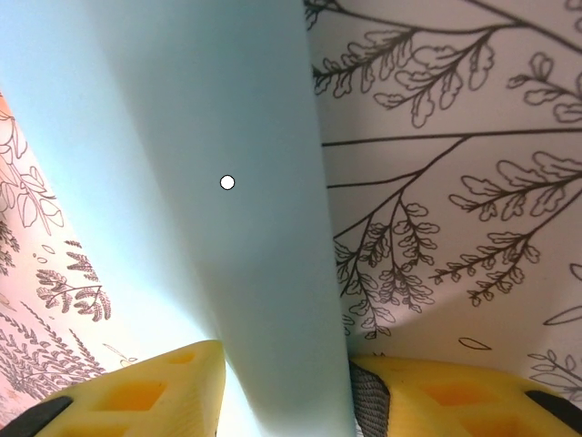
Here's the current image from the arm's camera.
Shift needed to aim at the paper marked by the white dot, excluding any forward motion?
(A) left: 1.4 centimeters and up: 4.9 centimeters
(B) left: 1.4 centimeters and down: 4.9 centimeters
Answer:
(A)
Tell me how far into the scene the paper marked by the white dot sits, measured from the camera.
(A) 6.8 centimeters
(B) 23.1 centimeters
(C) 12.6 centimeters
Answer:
(A)
